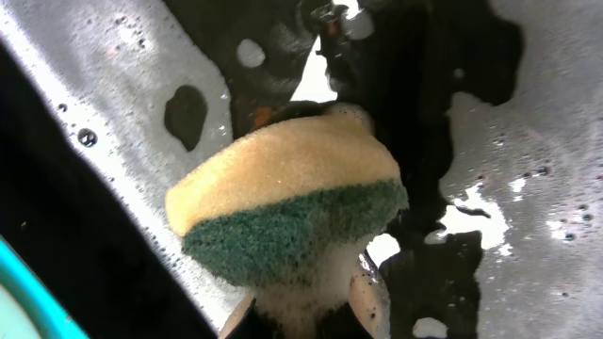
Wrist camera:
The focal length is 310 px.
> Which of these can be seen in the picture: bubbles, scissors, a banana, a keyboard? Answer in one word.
Bubbles
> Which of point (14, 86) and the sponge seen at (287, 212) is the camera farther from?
Point (14, 86)
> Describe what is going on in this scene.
A two-tone sponge is pressed against a wet, dark and grey surface covered in suds and small bubbles. Part of a rounded turquoise and pale object shows at the lower left edge.
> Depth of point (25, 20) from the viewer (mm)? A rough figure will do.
Roughly 96 mm
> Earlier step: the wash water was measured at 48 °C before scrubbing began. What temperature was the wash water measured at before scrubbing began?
The wash water was measured at 48 °C.
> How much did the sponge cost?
The photo can't show what the sponge cost.
